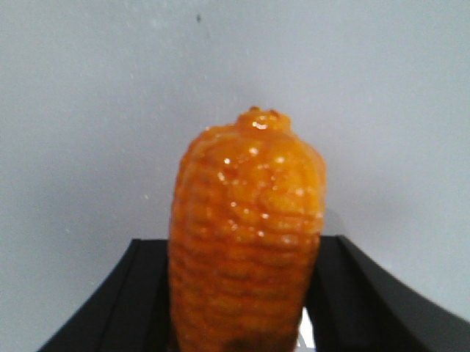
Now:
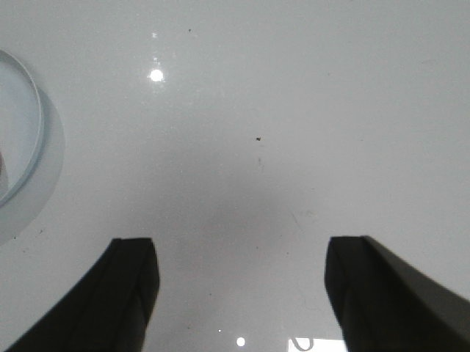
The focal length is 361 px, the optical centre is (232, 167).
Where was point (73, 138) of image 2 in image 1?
out of view
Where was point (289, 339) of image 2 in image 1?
out of view
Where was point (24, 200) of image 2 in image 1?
out of view
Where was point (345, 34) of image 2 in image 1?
out of view
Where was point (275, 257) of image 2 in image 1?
out of view
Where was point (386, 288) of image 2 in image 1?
on the gripper
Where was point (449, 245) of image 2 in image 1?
out of view
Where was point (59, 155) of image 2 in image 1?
out of view
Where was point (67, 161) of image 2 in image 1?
out of view
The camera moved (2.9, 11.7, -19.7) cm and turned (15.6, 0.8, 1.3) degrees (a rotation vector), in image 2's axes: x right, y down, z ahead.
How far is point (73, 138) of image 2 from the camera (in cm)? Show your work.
Match in image 1: out of view, so can't triangulate
Estimated depth ≈ 33.9 cm
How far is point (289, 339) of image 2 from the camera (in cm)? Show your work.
Match in image 1: out of view, so can't triangulate
Estimated depth ≈ 28.7 cm
